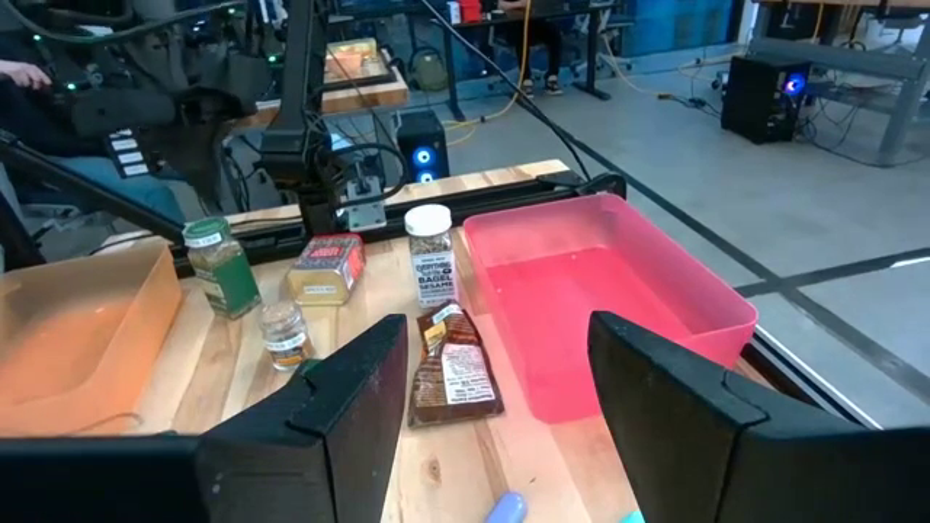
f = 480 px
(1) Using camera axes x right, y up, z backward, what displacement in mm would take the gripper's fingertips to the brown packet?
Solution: [-18, -93, -300]
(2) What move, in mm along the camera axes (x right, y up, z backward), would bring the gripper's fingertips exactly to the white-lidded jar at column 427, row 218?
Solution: [-48, 63, -370]
